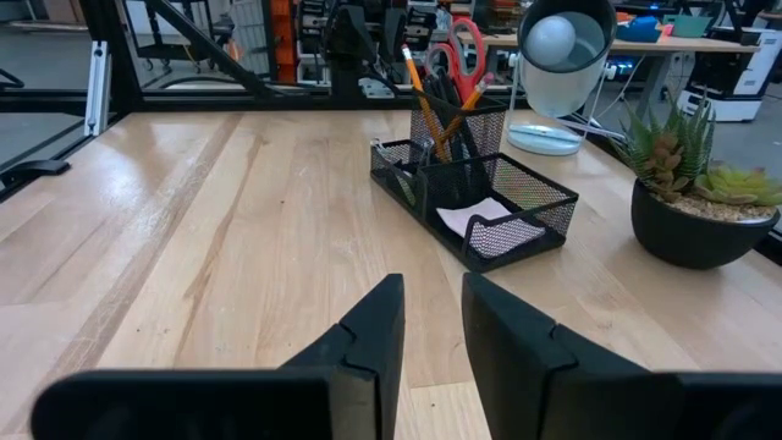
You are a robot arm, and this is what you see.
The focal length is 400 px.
Q: TCP to the red-handled scissors seen at (466, 77), side/vertical/depth components in cm? Roughly is fine. Say it as you would aloud.
A: seven centimetres to the right, five centimetres up and thirty-five centimetres forward
Q: Please find the distance between the organizer seen at (430, 183) and the gripper's fingertips. (Unit: cm) Roughly is fine. Say it as you would aloud.
A: twenty-six centimetres
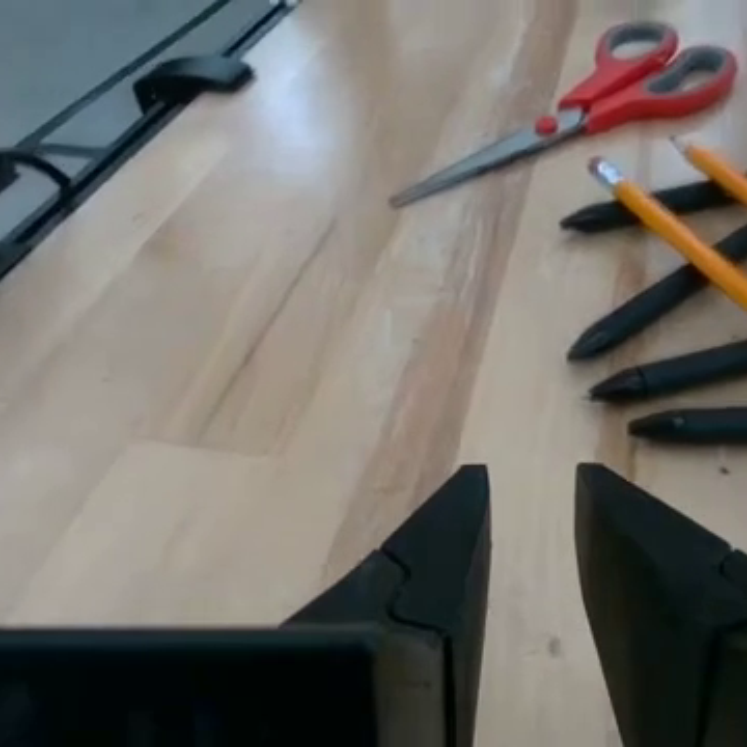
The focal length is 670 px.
Q: TCP to the red-handled scissors seen at (633, 90), side/vertical/depth components in cm? Roughly is fine. Say it as you would aloud.
A: seven centimetres to the right, seven centimetres up and twenty-four centimetres forward
